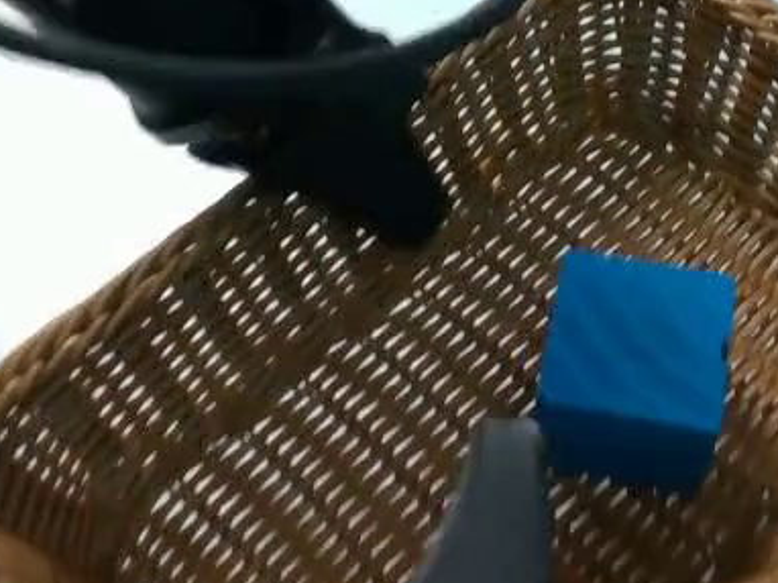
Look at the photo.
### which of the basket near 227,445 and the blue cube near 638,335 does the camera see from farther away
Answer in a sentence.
Depth comparison of the basket near 227,445 and the blue cube near 638,335: the farther is the basket.

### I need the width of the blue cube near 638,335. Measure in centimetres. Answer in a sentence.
The blue cube near 638,335 is approximately 4.8 cm in width.

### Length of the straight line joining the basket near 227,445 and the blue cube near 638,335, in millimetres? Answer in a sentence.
The blue cube near 638,335 lies at a distance from the basket near 227,445 of about 172 mm.

